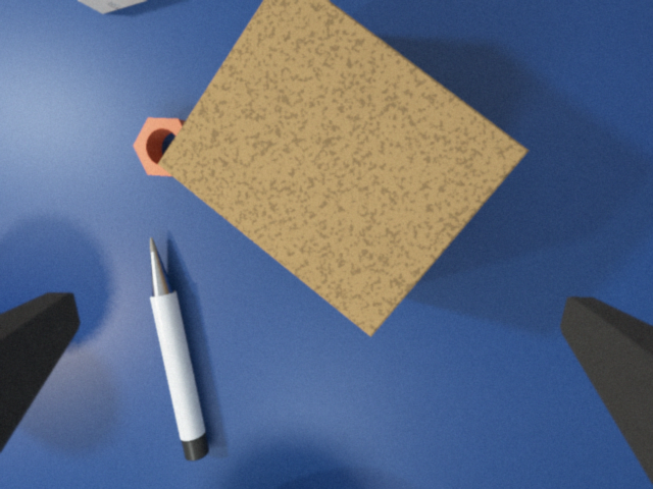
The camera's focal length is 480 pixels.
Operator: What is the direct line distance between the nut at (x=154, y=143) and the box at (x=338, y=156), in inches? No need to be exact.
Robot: Around 6in.
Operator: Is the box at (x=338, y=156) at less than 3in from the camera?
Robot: No.
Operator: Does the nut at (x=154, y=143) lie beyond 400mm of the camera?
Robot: No.
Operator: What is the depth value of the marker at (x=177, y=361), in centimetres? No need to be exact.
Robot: Around 29cm.
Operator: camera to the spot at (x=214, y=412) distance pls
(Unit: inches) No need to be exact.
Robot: Around 12in.
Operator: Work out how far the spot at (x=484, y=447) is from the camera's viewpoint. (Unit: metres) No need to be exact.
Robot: Around 0.27m.
